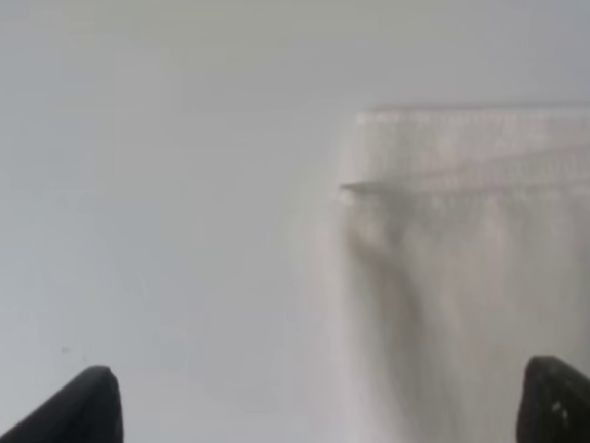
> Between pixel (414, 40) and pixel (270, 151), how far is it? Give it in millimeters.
about 76 mm
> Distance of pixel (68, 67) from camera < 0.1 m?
no
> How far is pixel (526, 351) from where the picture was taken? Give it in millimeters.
about 246 mm
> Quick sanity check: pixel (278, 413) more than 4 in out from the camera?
yes
